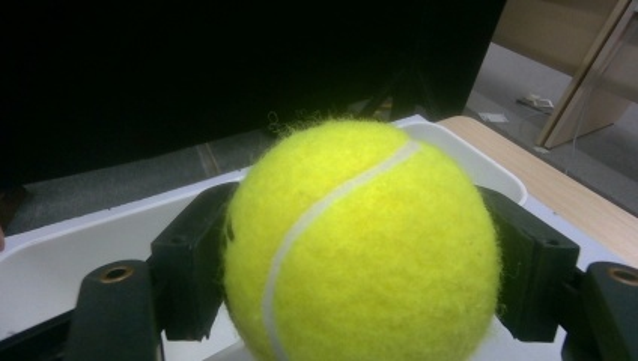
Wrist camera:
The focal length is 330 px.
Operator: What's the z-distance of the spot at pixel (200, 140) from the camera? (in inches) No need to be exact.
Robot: About 49 inches from the camera.
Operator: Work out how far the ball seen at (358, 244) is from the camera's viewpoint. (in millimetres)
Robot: 50 millimetres, roughly.
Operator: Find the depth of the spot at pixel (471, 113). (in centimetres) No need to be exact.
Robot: Looks like 178 centimetres.
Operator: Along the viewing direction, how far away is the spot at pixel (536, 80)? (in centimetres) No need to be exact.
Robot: Maybe 208 centimetres.
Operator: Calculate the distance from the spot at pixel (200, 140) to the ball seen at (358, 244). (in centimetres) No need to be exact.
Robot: Roughly 128 centimetres in a straight line.
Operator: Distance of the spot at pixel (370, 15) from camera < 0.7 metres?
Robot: No.
